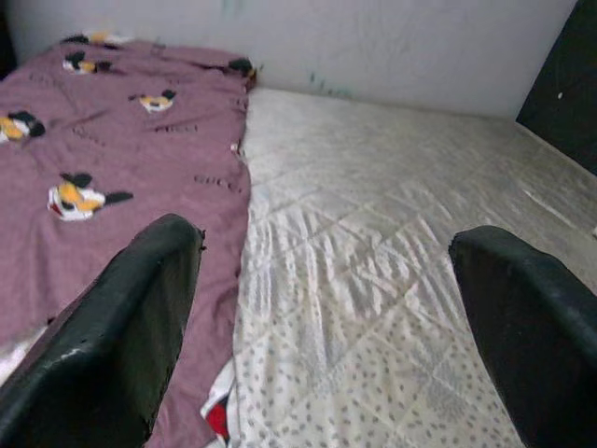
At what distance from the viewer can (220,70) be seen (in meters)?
1.178

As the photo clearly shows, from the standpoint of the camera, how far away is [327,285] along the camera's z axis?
59.3 centimetres

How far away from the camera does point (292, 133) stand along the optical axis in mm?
1048

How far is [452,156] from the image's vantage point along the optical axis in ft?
3.649

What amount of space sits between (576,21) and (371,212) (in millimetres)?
1101

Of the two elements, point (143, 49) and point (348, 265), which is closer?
point (348, 265)

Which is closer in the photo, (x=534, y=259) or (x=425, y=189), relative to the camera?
(x=534, y=259)

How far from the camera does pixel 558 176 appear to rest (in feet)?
3.689

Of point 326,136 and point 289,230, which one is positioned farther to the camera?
point 326,136

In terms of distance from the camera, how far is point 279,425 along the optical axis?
0.412m

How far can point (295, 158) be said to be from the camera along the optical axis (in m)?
0.925

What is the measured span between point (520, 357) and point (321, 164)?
0.862 m

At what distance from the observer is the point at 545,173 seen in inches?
44.65

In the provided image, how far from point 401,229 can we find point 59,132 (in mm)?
735

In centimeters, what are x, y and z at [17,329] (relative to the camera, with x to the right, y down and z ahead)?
(-31.6, 12.1, 42.7)

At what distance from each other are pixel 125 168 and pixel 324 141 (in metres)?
0.519

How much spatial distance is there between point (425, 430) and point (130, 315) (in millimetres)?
463

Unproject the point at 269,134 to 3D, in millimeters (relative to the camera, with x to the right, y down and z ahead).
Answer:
(-82, -227, 1010)

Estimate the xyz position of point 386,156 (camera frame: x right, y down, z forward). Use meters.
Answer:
(0.233, -0.174, 1.029)

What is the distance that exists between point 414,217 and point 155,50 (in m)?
0.937

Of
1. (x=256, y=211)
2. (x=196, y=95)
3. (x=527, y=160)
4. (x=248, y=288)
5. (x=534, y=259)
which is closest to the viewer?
(x=534, y=259)

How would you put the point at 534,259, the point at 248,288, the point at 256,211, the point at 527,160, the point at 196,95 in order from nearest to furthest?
the point at 534,259 < the point at 248,288 < the point at 256,211 < the point at 196,95 < the point at 527,160

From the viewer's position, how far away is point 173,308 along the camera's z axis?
0.080 metres
